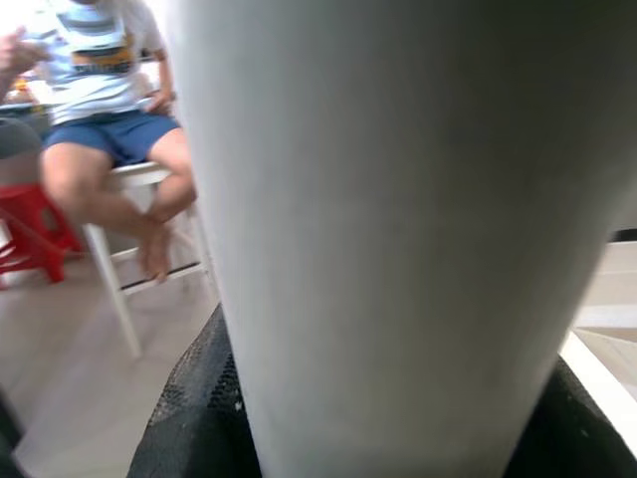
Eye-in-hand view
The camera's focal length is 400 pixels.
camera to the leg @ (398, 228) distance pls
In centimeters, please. 4.9 cm.
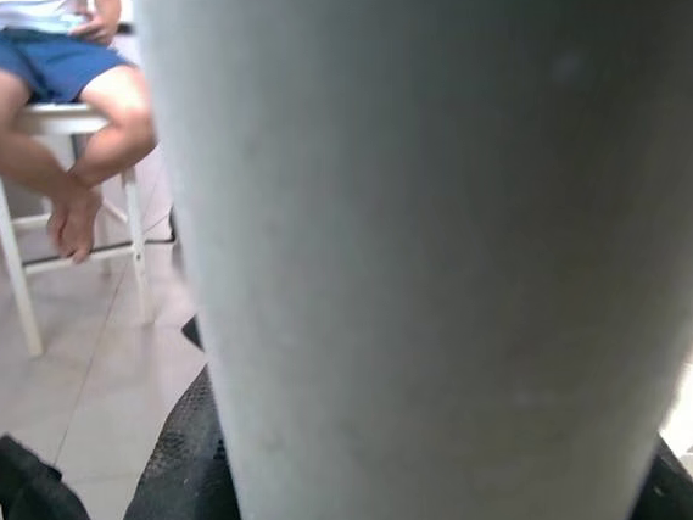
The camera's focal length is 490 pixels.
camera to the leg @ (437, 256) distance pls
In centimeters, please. 4.6 cm.
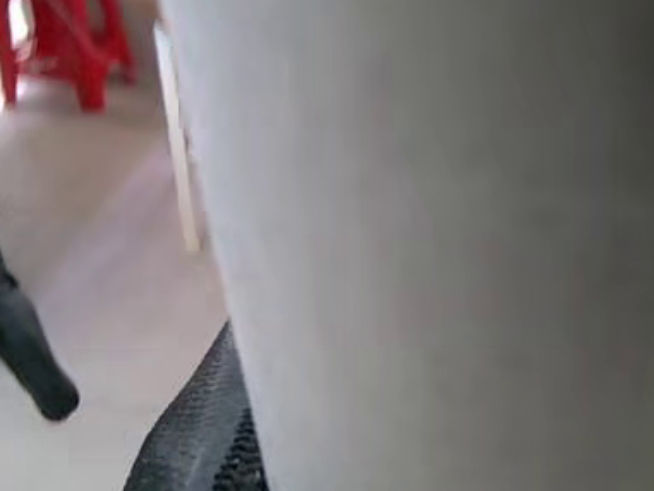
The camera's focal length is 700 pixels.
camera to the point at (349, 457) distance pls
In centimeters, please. 6.4 cm.
